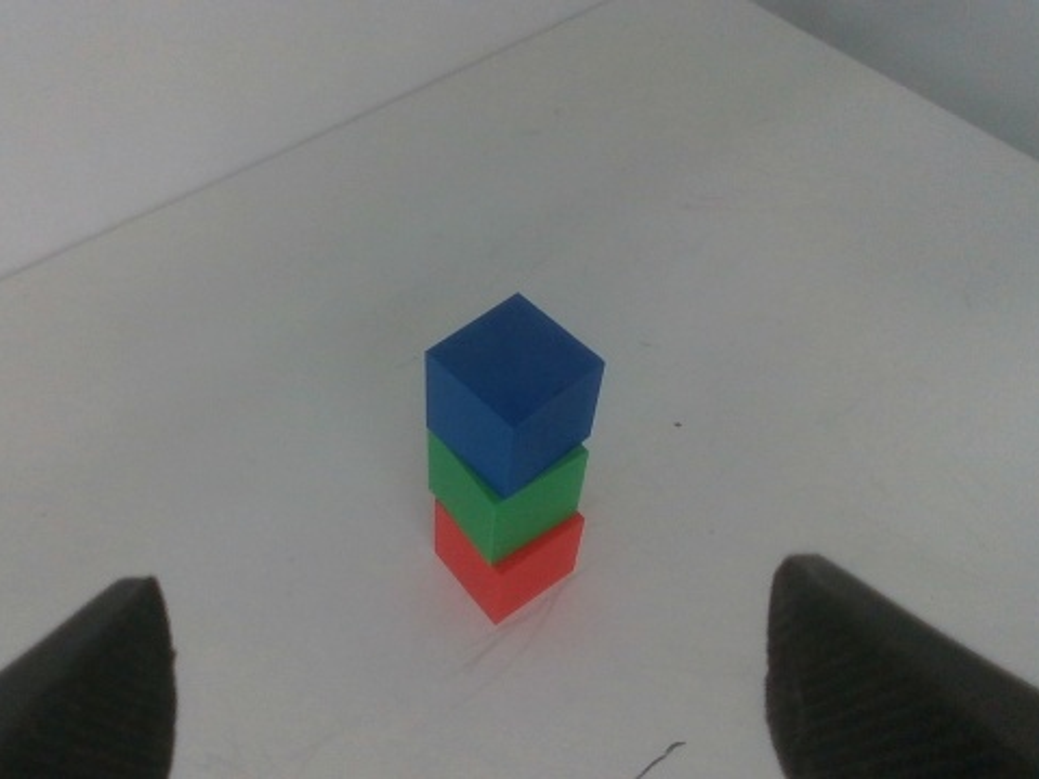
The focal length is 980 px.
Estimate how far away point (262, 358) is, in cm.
59.1
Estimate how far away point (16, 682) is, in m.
0.090
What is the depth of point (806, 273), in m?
0.620
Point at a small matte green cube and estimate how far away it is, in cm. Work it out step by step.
Location: (501, 522)
Opposite edges: (435, 496), (575, 508)
Size in pixels = √((575 - 435)² + (508 - 496)²) = 141 px
Physical size ≈ 6.3 cm
Depth = focal length · physical size / size in pixels = 980 · 6.3 / 141 = 43.8 cm
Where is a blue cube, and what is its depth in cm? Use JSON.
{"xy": [516, 371], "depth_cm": 36.8}
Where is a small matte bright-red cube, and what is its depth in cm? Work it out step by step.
Location: (505, 583)
Opposite edges: (444, 560), (572, 570)
Size in pixels = √((572 - 444)² + (570 - 560)²) = 128 px
Physical size ≈ 6.3 cm
Depth = focal length · physical size / size in pixels = 980 · 6.3 / 128 = 48.2 cm
